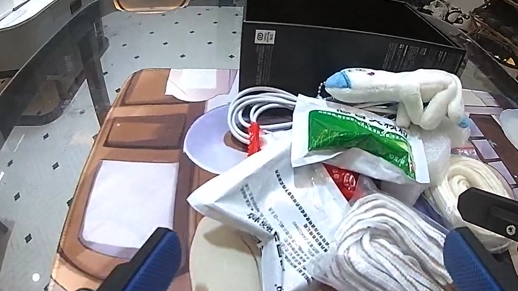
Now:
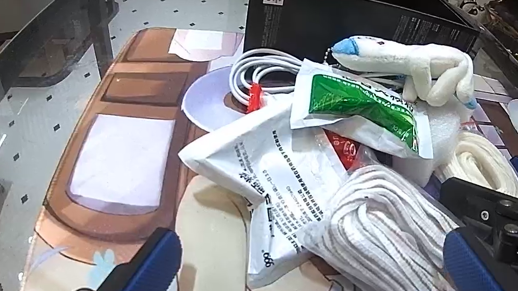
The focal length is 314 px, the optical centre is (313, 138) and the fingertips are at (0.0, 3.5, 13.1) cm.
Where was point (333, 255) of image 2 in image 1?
[342, 282]
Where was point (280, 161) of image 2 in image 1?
[285, 198]
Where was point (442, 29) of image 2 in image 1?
[429, 52]
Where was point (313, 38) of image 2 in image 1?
[305, 70]
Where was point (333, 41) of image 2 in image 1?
[325, 75]
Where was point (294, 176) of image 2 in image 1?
[299, 211]
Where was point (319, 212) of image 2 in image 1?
[326, 244]
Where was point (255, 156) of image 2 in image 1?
[261, 196]
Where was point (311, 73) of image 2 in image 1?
[306, 110]
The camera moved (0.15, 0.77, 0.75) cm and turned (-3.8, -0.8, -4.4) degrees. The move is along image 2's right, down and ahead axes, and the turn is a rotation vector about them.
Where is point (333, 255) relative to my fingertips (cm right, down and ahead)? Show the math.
Match in image 1: (342, 282)
Lens distortion: too large to triangulate
Estimated depth: about 12.0 cm
Right of the camera: about 0.8 cm
Down from the camera: about 4.7 cm
Offset = (right, down, depth) - fingertips = (0.8, 4.7, 12.0) - (0.0, 3.5, 13.1) = (0.8, 1.2, -1.1) cm
Between the fingers? yes
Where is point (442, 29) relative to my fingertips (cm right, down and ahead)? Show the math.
Match in image 1: (429, 52)
Lens distortion: too large to triangulate
Estimated depth: about 20.7 cm
Right of the camera: about 9.5 cm
Down from the camera: about -8.0 cm
Offset = (right, down, depth) - fingertips = (9.5, -8.0, 20.7) - (0.0, 3.5, 13.1) = (9.5, -11.5, 7.6) cm
Between the fingers? no
